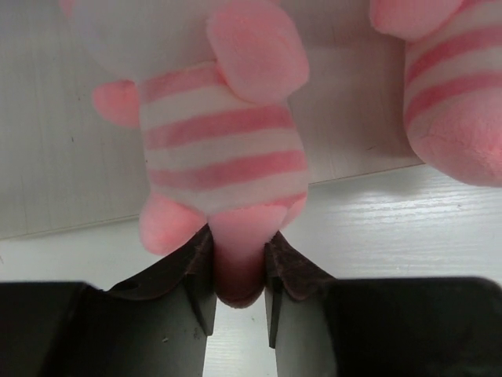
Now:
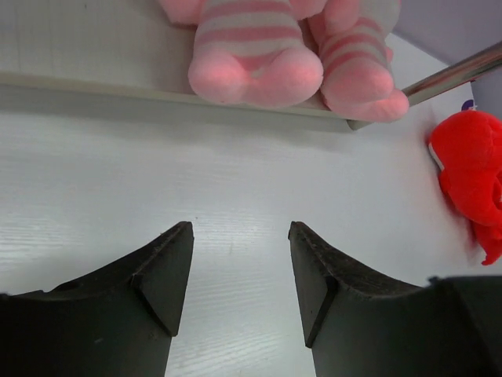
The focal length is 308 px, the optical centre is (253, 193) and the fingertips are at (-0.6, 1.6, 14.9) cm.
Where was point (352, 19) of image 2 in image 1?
[440, 8]
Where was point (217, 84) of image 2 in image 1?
[157, 248]
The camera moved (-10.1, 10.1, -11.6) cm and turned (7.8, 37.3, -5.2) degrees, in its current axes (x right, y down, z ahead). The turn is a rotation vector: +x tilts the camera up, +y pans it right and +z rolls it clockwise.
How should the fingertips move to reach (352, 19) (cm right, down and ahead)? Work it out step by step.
Same point in image 1: (440, 8)
Lens distortion: small
With the camera's turn undone = (440, 8) rotated by (-7.8, -37.3, 5.2) degrees = (227, 89)
Shift in x = 227 - 352 = -125 px
Pixels from centre = 227 - 253 = -26 px
Depth = (focal length * move right - pixels from centre * move ahead) / shift = (308 * (-10.1) - (-26) * (-11.6)) / (-125) = (-3110.8 - 301.6) / (-125) = -3412.4 / (-125) = 27.3 cm
Right of the camera ~ 8.9 cm
Down from the camera ~ -15.6 cm
Offset = (right, down, depth) - fingertips = (8.9, -15.6, 27.3) - (-0.6, 1.6, 14.9) = (9.5, -17.2, 12.4) cm
Would closing now pinch that exact spot? no
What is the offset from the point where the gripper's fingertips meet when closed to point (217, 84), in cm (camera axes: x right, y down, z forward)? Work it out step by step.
Same point in image 1: (157, 248)
Lens distortion: small
With the camera's turn undone = (157, 248) rotated by (-7.8, -37.3, 5.2) degrees = (-211, 319)
Shift in x = -211 - 217 = -428 px
Pixels from centre = -211 - 253 = -464 px
Depth = (focal length * move right - pixels from centre * move ahead) / shift = (308 * (-10.1) - (-464) * (-11.6)) / (-428) = (-3110.8 - 5382.4) / (-428) = -8493.2 / (-428) = 19.8 cm
Right of the camera = (x - centre x) * depth / focal length = (217 - 253) * 19.8 / 308 = -2.3 cm
Down from the camera = (y - centre y) * depth / focal length = (84 - 193) * 19.8 / 308 = -7.0 cm
Offset = (right, down, depth) - fingertips = (-2.3, -7.0, 19.8) - (-0.6, 1.6, 14.9) = (-1.7, -8.6, 4.9) cm
Would closing now pinch that exact spot? no
